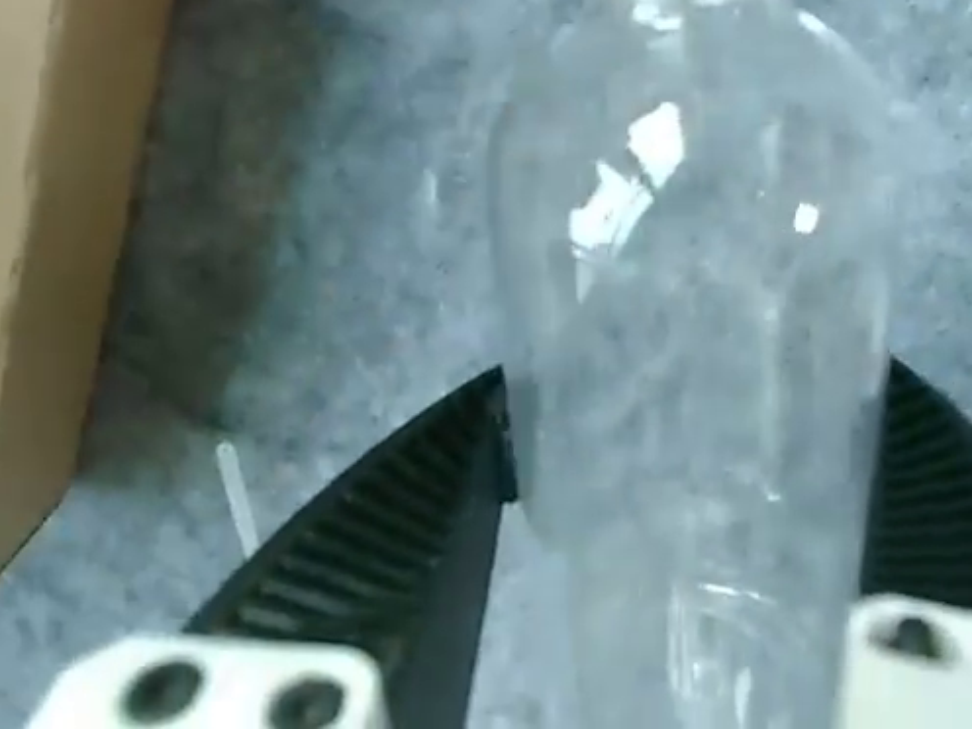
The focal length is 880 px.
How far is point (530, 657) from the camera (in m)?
0.197
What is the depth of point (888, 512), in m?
0.096
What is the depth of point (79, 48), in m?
0.113
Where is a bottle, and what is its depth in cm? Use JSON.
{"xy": [690, 191], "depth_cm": 13.7}
